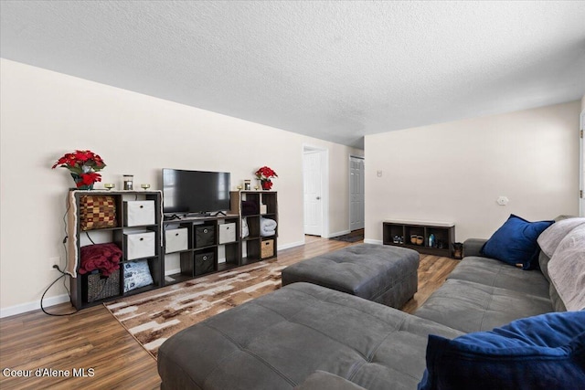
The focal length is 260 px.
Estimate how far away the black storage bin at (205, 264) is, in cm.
351.4
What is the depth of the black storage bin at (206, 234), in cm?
352.2
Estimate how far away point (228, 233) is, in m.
3.777
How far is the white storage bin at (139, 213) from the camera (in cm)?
289.7
